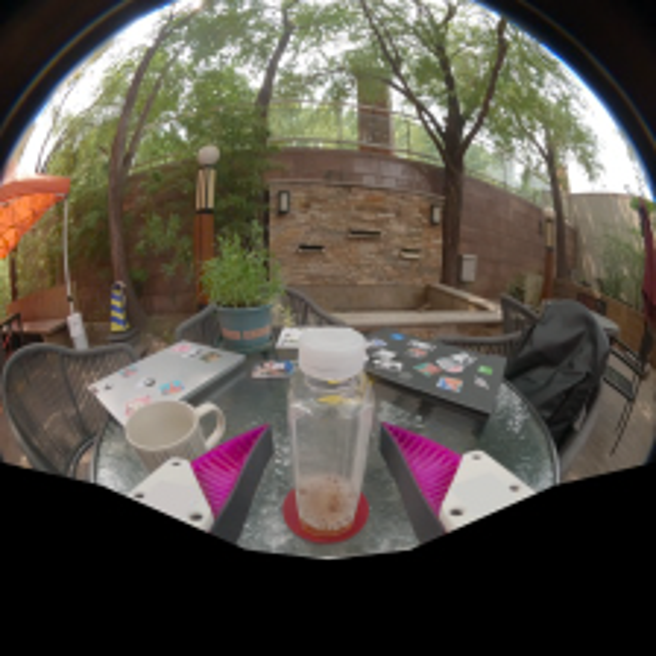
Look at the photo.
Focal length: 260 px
I want to know how far the white cup at pixel (x=165, y=426) is from the camera.

0.24 meters

What's the distance to the surface at (x=341, y=434) from the camera position?

0.13 meters

Estimate how far from the lens the surface at (x=452, y=279) is.

3.54 meters

distance from the white cup at pixel (x=165, y=426) to the surface at (x=174, y=317)?

3.55 meters

distance from the surface at (x=341, y=434) to the surface at (x=446, y=262)?

3.90 meters

